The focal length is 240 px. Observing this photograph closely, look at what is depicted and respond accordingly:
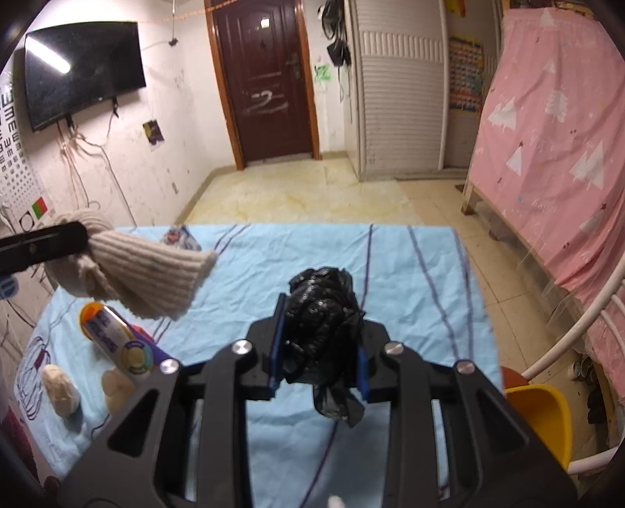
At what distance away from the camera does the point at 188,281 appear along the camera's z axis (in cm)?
9.0

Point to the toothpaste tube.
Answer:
(117, 338)

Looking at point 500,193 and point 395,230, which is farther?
point 500,193

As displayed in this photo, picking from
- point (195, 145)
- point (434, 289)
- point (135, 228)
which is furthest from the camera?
point (195, 145)

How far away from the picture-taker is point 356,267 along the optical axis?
215 mm

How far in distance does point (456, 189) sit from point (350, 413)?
2104 millimetres

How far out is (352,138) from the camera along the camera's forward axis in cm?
189.5

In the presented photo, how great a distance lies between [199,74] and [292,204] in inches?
66.23

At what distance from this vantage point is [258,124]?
217.7 cm

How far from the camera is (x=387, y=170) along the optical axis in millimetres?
1892

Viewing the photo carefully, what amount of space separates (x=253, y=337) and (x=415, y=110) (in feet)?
6.469

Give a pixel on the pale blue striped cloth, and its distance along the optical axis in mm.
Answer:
(313,254), 233 mm

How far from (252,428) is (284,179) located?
2145mm

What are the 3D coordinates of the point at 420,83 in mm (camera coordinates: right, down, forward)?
(787, -1229, 1382)

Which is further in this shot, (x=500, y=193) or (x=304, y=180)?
(x=304, y=180)

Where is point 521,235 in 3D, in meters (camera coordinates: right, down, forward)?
(1.069, -0.058, 0.914)

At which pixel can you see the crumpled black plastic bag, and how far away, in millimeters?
[320,309], 90 millimeters

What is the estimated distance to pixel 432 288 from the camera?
0.187m

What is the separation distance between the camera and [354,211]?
1630 mm

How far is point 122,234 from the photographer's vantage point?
100 millimetres
